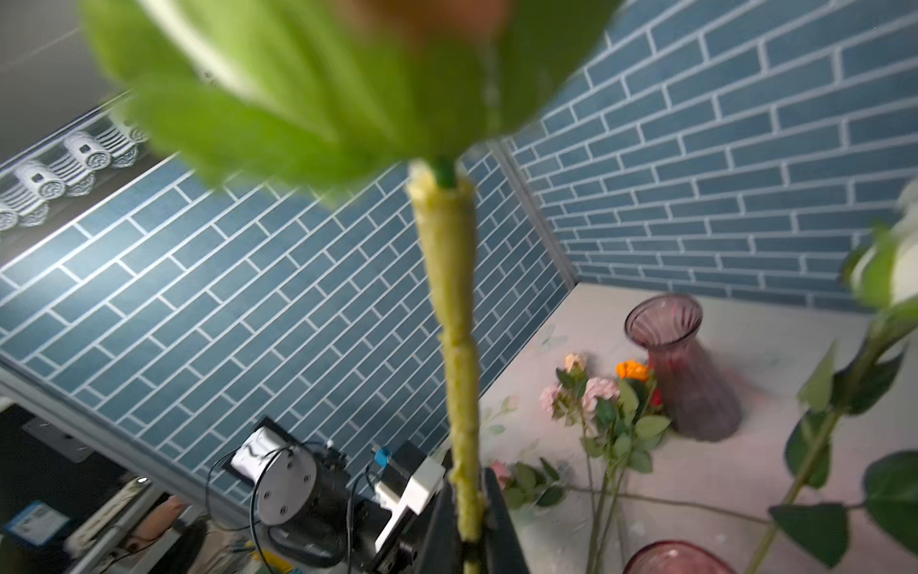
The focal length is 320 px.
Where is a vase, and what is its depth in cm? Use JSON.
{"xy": [664, 321], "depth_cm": 48.5}
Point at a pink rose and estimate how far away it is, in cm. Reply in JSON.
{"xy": [600, 387], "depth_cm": 62.3}
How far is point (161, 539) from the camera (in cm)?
70.5
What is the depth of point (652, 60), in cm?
51.0
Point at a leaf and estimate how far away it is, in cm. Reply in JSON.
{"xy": [814, 527], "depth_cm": 15.8}
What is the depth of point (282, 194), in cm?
68.4
